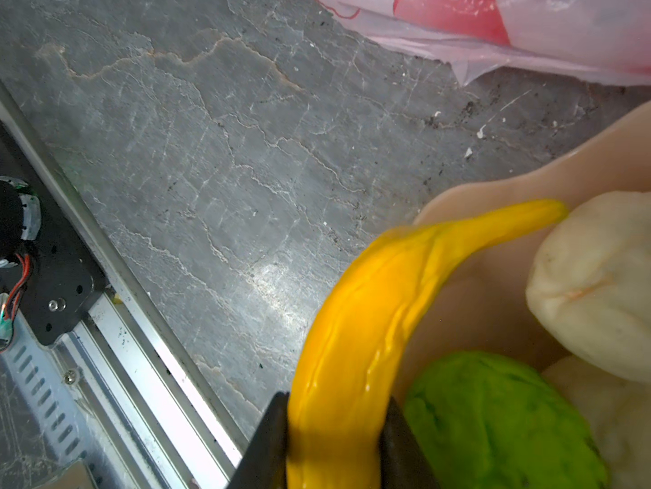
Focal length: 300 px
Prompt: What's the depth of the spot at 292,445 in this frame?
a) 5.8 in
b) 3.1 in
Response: b

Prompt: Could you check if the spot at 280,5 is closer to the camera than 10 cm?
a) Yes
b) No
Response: b

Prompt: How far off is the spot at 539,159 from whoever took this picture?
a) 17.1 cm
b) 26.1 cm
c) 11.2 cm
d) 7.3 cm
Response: a

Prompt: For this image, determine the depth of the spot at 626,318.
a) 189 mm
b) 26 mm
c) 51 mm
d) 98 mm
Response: d

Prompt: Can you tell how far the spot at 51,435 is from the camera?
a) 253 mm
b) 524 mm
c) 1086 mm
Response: a

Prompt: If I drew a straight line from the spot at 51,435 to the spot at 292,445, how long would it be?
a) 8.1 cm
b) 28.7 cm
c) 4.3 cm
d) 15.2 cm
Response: b

